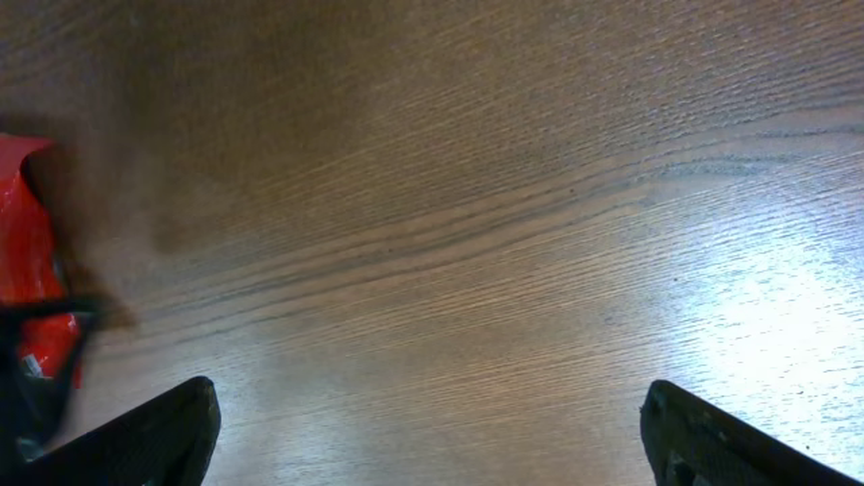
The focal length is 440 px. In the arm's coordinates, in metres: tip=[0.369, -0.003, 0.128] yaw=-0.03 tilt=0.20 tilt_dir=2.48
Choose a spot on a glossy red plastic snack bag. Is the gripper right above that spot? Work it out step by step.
Glossy red plastic snack bag: pixel (31, 284)
Where the gripper would land: (472, 228)
Offset right in the image ≈ -0.259 m
Offset up in the image ≈ -0.042 m
Image right, in the arm's axes = (cos(yaw), sin(yaw)) = (cos(-0.03), sin(-0.03)) = (1.000, -0.030)
Image up, in the arm's axes = (-sin(yaw), cos(yaw)) = (0.030, 1.000)
Move = offset right × image right + offset up × image up = -0.259 × (1.000, -0.030) + (-0.042) × (0.030, 1.000) = (-0.260, -0.034) m
Goal = tip + move = (0.369, -0.003) + (-0.260, -0.034) = (0.109, -0.037) m
Distance to move = √((-0.260)² + (-0.034)²) = 0.262 m
Lined up (within 0.02 m)? 0.262 ≥ 0.02, so no
